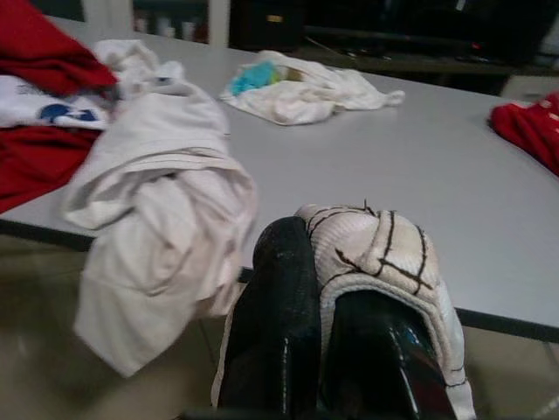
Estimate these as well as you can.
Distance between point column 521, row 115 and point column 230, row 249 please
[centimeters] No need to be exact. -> Roughly 59 cm.
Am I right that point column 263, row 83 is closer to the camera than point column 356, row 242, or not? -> Nope.
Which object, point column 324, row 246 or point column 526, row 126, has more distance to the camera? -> Point column 526, row 126.
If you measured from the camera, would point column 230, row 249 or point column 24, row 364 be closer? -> Point column 230, row 249.
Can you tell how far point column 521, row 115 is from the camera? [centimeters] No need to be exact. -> Roughly 60 cm.
